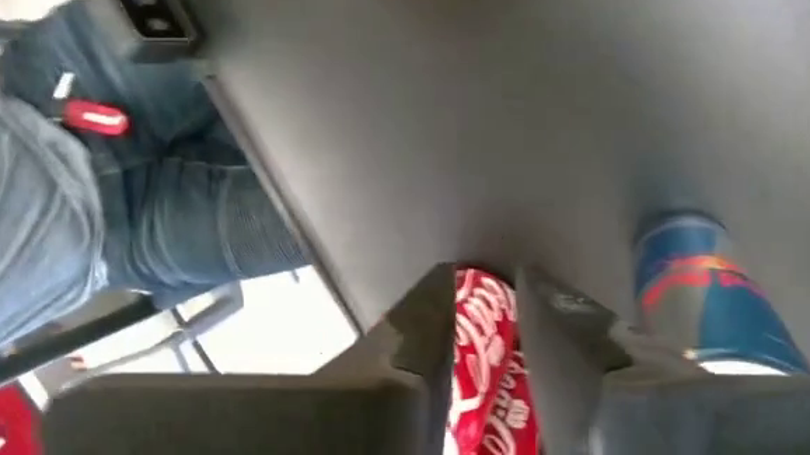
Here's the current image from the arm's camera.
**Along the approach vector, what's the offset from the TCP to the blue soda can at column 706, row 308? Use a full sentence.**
To be level with the blue soda can at column 706, row 308, the gripper must still advance 0.048 m.

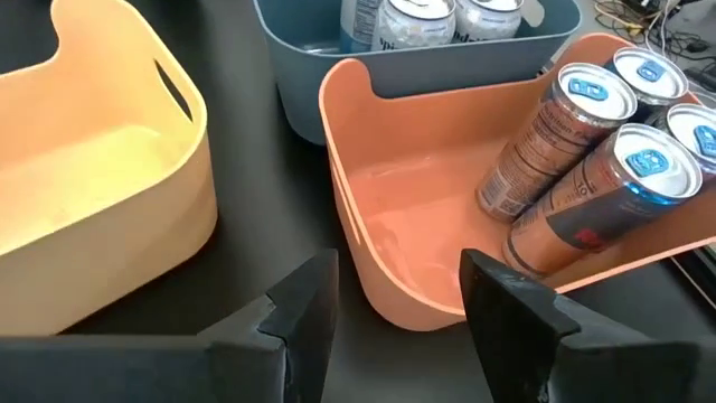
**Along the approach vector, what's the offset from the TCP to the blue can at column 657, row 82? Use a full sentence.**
To be level with the blue can at column 657, row 82, the gripper must still advance 0.164 m.

